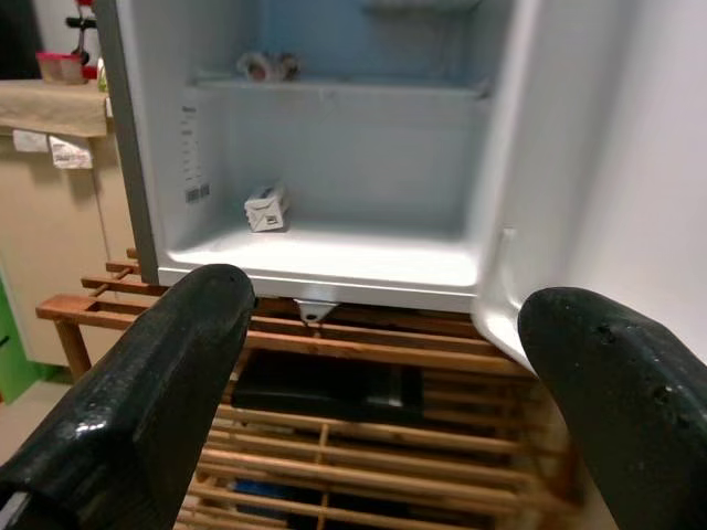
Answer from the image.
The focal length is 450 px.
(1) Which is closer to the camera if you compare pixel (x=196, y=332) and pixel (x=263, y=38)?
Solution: pixel (x=196, y=332)
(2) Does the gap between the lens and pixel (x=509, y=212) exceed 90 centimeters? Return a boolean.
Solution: false
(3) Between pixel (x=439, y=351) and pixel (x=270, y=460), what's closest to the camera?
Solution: pixel (x=439, y=351)
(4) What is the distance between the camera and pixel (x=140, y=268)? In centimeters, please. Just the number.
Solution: 48.2
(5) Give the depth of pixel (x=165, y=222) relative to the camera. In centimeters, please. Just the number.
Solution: 47.1
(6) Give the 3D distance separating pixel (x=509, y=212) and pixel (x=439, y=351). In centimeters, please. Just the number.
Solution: 14.8
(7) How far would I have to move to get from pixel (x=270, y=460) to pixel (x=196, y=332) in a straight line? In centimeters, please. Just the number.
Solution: 54.4
